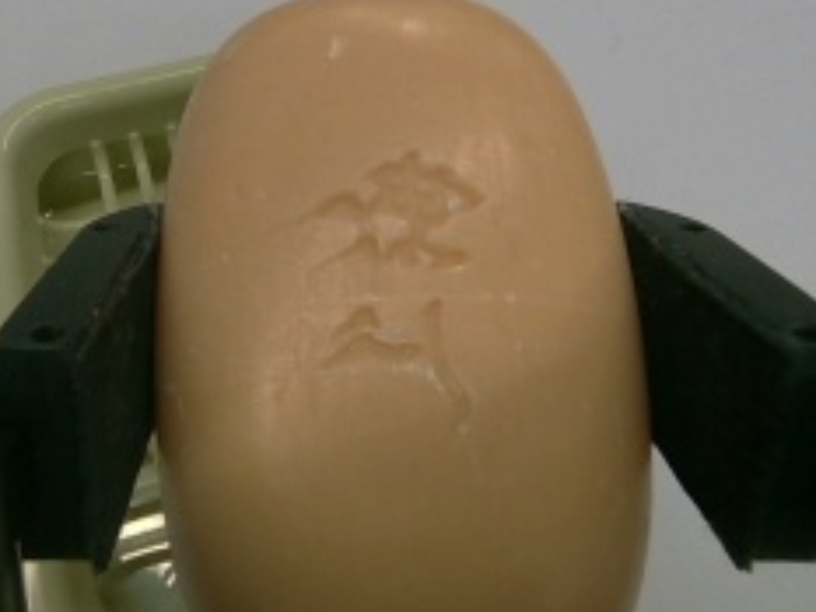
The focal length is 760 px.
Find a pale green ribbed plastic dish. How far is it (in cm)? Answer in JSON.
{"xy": [75, 152], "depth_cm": 17.1}
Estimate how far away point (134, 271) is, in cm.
8.2
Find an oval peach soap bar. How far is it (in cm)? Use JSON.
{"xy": [404, 403], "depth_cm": 7.2}
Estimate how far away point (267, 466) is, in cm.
7.2
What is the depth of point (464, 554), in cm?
7.0
